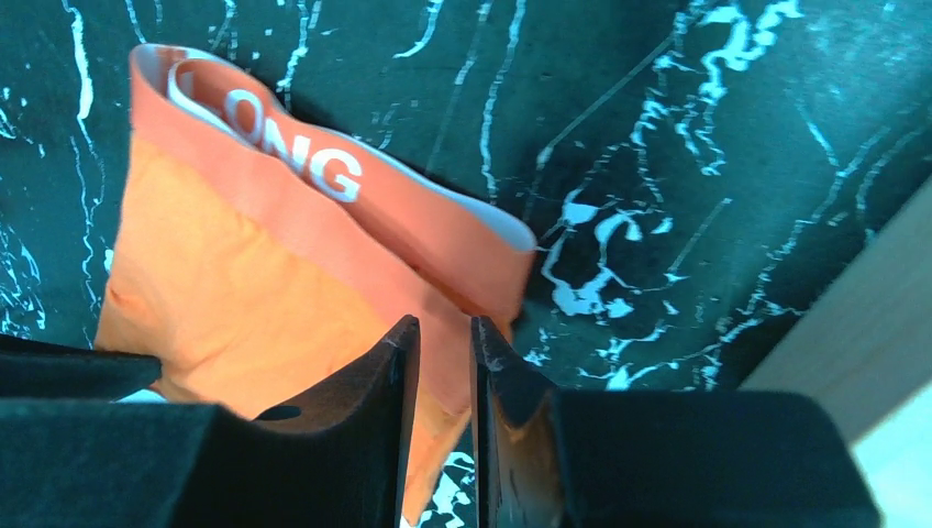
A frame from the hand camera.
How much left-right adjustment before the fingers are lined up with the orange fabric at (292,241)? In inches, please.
2 inches to the left
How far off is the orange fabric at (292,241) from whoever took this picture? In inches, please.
about 7 inches
